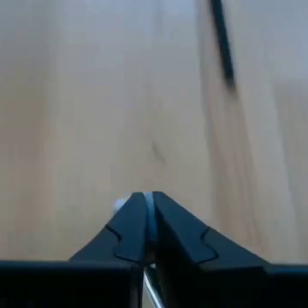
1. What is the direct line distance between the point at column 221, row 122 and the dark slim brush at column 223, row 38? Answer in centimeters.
About 6.3 cm.
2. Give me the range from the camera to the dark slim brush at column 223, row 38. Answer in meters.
It's 0.196 m away.
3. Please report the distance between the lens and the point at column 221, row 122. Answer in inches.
It's roughly 6.9 in from the lens.
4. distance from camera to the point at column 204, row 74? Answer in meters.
0.183 m from the camera.
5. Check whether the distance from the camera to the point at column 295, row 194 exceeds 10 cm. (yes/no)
Yes.
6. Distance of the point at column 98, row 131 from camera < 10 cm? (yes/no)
No.
